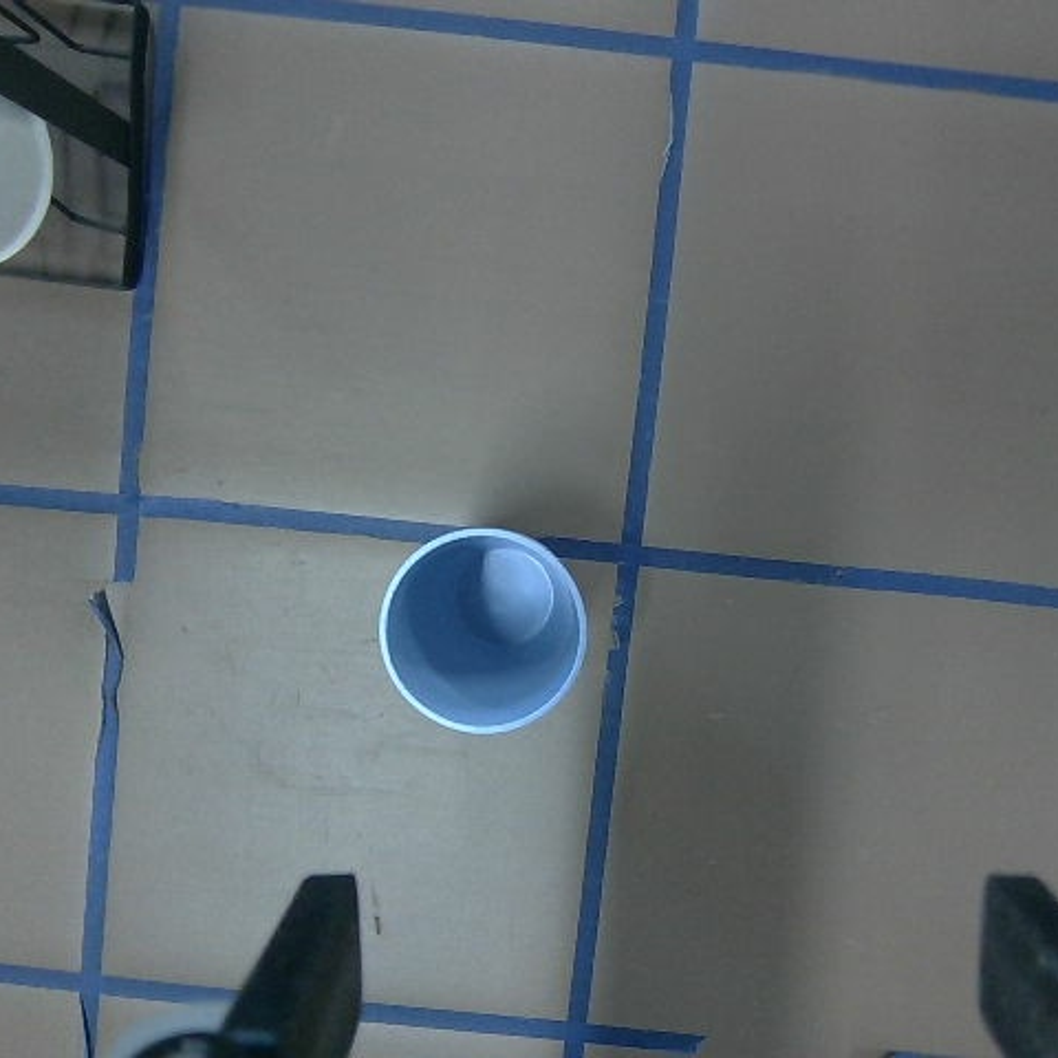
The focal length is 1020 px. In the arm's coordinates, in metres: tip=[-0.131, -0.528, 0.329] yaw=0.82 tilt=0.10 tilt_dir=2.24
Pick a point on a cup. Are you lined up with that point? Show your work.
Cup: at (481, 611)
Where the gripper would land: (605, 642)
Gap right in the image ≈ -0.060 m
Gap up in the image ≈ 0.017 m
Image right, in the arm's axes = (cos(yaw), sin(yaw)) = (cos(0.82), sin(0.82)) = (0.682, 0.731)
Image up, in the arm's axes = (-sin(yaw), cos(yaw)) = (-0.731, 0.682)
Move = gap right · image right + gap up · image up = -0.060 · (0.682, 0.731) + 0.017 · (-0.731, 0.682) = (-0.053, -0.032) m
New position = tip + move = (-0.131, -0.528) + (-0.053, -0.032) = (-0.184, -0.560) m
Distance to move = √((-0.053)² + (-0.032)²) = 0.062 m
Lined up (within 0.02 m)? 0.062 ≥ 0.02, so no
